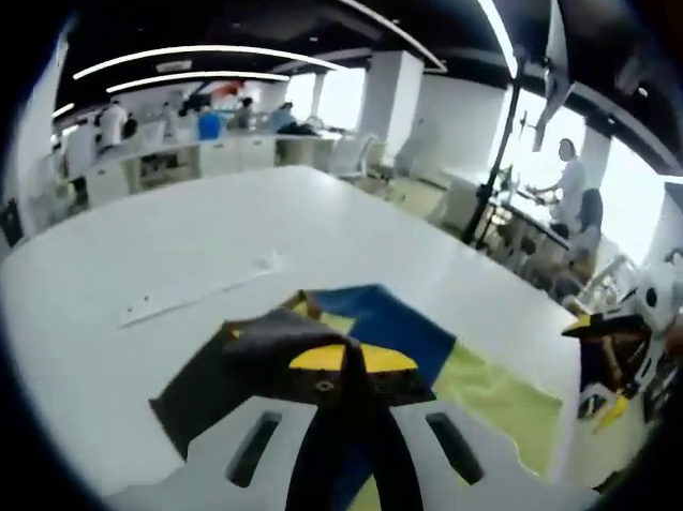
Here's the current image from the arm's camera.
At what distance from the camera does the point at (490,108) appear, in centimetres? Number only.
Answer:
286.9
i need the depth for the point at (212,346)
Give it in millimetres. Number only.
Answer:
217
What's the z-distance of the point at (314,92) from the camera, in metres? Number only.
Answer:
5.019
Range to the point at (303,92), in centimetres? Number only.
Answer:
507.1
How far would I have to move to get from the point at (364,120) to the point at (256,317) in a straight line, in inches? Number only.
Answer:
184.3
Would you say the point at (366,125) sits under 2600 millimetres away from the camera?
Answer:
no
